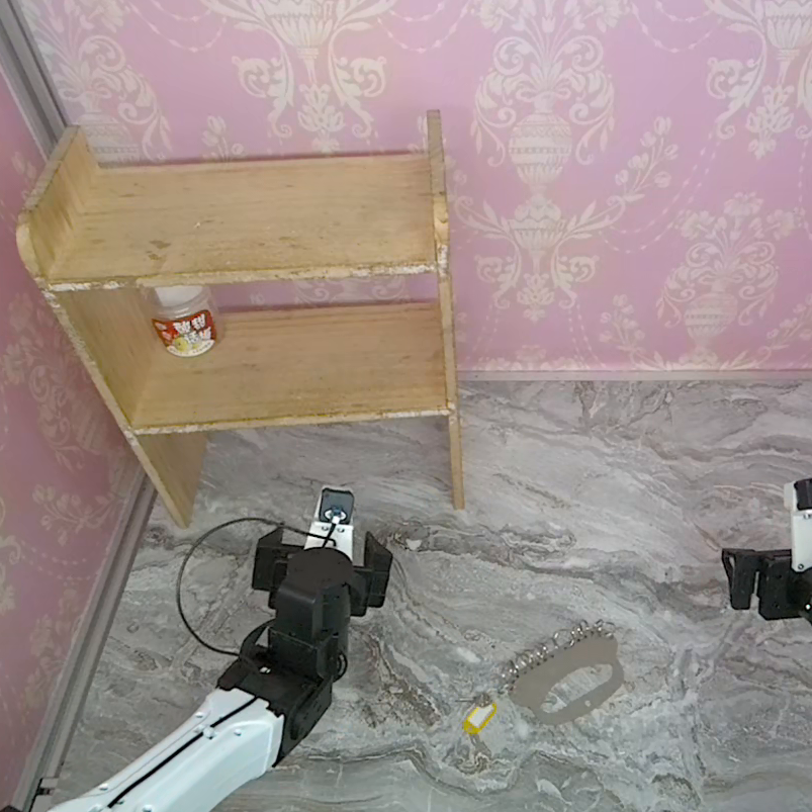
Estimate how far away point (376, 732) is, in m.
0.87
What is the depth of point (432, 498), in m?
1.08
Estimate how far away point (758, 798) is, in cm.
81.8
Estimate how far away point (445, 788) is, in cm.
82.6
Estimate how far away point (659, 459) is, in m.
1.13
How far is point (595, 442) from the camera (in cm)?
115.1
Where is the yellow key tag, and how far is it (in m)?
(476, 720), 0.873 m
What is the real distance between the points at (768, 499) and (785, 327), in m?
0.30
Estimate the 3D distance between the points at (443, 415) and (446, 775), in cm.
41.2
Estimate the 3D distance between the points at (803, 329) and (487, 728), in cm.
79.5
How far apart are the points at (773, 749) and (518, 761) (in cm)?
28.9
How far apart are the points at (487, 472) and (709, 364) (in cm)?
44.0
